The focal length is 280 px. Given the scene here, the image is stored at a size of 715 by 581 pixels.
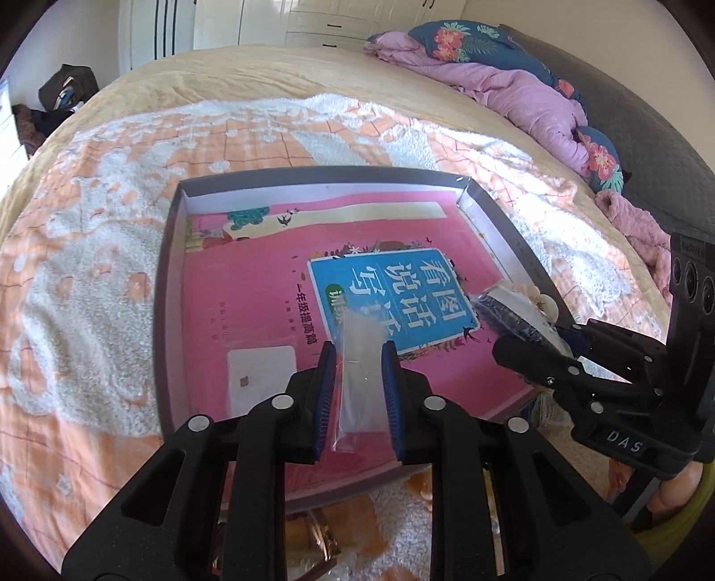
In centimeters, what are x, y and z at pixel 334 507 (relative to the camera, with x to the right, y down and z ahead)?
(-1.2, 12.1, 11.3)

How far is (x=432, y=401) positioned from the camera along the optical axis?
0.079 meters

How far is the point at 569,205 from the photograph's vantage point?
437 millimetres

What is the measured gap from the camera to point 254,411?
0.236 feet

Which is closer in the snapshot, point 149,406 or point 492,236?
point 149,406

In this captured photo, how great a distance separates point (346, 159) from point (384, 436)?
0.294 meters

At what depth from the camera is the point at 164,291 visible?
13.3 centimetres

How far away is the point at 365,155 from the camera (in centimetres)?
32.7

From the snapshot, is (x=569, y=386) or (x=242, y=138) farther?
(x=242, y=138)

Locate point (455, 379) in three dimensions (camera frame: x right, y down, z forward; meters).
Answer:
(0.068, 0.065, 0.174)

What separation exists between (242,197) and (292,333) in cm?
12.7

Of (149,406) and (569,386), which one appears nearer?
(569,386)

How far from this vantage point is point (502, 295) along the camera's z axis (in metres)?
0.141

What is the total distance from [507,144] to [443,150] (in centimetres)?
31.5

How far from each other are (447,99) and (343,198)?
80.1cm

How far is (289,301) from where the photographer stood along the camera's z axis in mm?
178

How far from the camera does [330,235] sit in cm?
22.1

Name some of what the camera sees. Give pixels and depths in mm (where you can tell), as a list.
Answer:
- pink book [250, 313]: 168 mm
- small clear plastic bag [360, 380]
- orange-and-white fleece blanket [112, 250]
